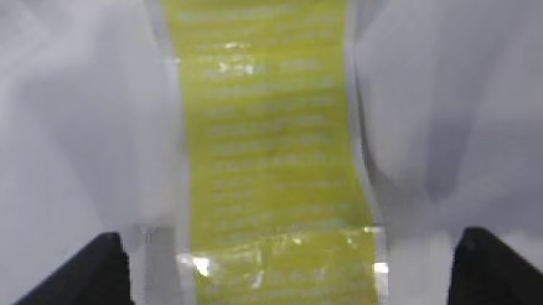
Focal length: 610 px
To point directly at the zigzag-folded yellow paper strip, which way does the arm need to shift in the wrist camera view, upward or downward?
up

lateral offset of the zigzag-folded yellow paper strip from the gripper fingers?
left: 0.4 cm

